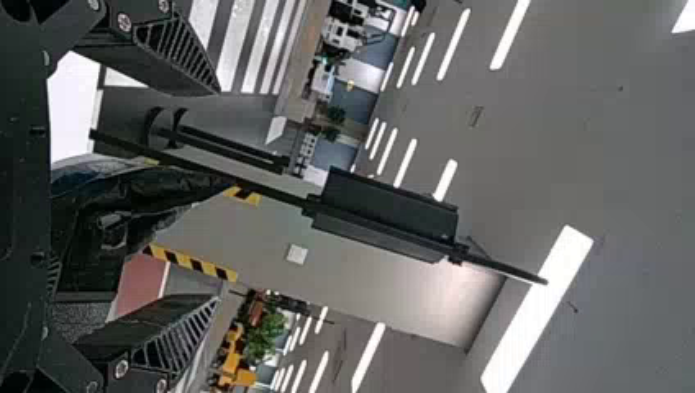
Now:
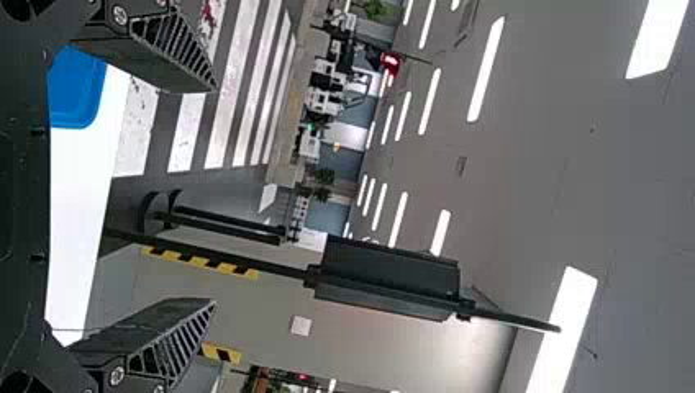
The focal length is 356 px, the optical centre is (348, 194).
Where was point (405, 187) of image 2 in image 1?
[415, 134]
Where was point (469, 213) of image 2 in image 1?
[475, 166]
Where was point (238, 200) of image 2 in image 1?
[245, 128]
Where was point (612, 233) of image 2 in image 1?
[618, 196]
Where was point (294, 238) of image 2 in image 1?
[299, 174]
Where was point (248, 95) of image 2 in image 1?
[262, 18]
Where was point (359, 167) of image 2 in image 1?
[371, 110]
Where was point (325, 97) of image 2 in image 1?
[343, 30]
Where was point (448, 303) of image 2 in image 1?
[442, 246]
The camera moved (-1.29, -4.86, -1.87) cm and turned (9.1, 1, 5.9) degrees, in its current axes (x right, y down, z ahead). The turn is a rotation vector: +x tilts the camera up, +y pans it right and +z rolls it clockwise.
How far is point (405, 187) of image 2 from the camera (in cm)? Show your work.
Same point in image 1: (415, 134)
Lens distortion: small
Corrected for the turn = (415, 134) rotated by (-9.1, -1, -5.9) degrees = (404, 185)
Parallax in y = 185 - 187 = -2 px, too small to triangulate
Estimated depth ≈ 658.9 cm
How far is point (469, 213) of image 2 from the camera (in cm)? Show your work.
Same point in image 1: (475, 166)
Lens distortion: small
Corrected for the turn = (475, 166) rotated by (-9.1, -1, -5.9) degrees = (467, 210)
Parallax in y = 210 - 213 = -3 px, too small to triangulate
Estimated depth ≈ 366.7 cm
